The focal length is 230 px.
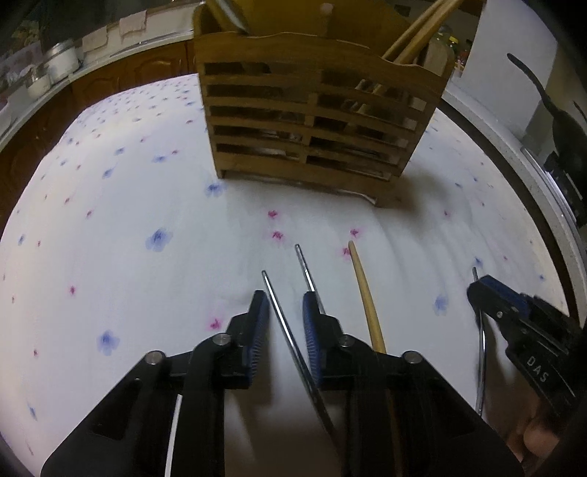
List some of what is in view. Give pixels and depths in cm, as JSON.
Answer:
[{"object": "slatted wooden utensil holder", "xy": [312, 121], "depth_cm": 12.3}, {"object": "wooden chopstick", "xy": [363, 294], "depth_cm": 13.1}, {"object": "metal chopstick", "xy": [275, 297], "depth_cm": 12.7}]

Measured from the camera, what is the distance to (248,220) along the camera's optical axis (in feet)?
0.503

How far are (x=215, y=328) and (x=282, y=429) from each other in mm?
67

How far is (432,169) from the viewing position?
21.2 centimetres

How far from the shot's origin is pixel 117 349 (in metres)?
0.097

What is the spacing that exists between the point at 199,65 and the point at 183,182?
0.097m

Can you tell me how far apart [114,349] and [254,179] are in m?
0.159

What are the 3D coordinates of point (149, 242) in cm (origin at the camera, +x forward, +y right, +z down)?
(13.8, -9.2, 0.1)

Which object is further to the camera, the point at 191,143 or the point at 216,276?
the point at 191,143

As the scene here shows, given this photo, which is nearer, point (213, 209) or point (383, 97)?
point (383, 97)

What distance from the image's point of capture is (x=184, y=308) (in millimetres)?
118

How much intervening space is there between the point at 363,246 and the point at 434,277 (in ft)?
0.205

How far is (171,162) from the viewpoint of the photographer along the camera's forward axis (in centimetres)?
18.2

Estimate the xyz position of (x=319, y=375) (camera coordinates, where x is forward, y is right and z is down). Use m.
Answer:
(0.065, 0.012, 0.045)

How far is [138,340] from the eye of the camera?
0.103 meters

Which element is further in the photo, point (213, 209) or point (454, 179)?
point (454, 179)

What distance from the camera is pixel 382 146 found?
0.127 meters

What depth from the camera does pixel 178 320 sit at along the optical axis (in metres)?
0.114
